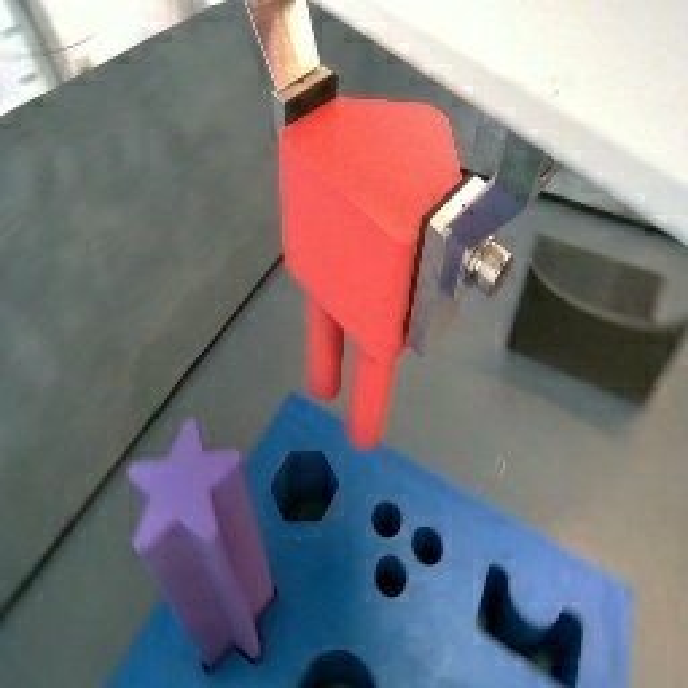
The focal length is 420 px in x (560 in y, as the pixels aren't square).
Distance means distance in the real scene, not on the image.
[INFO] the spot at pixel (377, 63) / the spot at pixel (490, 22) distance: 0.62 m
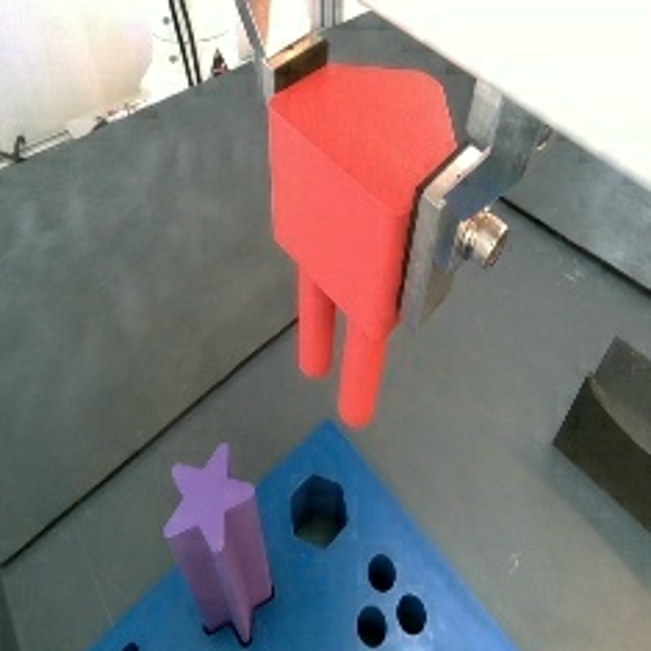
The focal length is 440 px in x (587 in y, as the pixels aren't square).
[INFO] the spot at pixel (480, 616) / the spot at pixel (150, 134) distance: 0.40 m
